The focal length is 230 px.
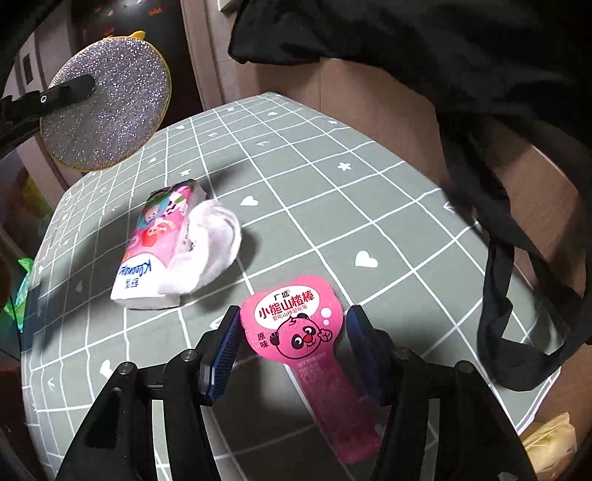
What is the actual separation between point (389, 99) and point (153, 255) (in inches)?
10.16

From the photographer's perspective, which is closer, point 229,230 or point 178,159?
point 229,230

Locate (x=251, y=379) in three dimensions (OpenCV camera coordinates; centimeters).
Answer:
(-2.3, 6.8, 10.6)

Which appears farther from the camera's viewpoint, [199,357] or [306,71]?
[306,71]

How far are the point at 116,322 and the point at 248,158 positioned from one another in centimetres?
20.5

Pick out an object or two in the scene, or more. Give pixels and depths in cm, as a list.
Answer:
- pink snack wrapper (296,326): 10.9 cm
- green checked tablecloth (370,185): 18.8 cm
- tissue pack (152,252): 12.7 cm

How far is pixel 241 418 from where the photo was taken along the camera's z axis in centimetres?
9.3

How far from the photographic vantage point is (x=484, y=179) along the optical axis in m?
0.126

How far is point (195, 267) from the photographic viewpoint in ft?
0.375

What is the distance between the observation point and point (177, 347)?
11.6 centimetres

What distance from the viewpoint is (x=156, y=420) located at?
0.287 feet

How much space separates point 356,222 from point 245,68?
2.075 feet

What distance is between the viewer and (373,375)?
7.0 cm

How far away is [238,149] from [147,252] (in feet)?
0.569

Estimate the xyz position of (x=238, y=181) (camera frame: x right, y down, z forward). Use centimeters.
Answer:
(-5.4, -6.7, 20.7)

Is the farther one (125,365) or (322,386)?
(322,386)

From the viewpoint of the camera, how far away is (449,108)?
0.110m

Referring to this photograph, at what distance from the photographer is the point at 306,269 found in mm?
144
